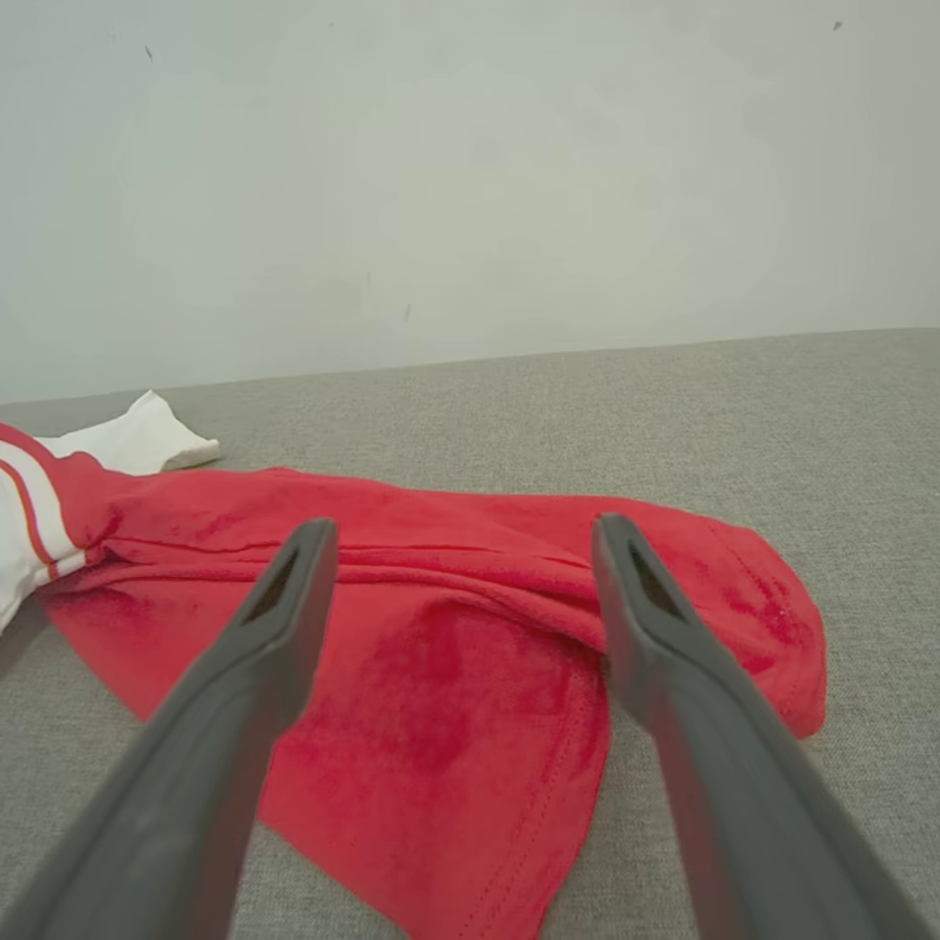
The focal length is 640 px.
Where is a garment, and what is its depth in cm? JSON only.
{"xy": [436, 761], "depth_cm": 18.7}
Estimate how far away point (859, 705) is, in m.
0.198
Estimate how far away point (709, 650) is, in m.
0.080
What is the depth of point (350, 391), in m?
0.439
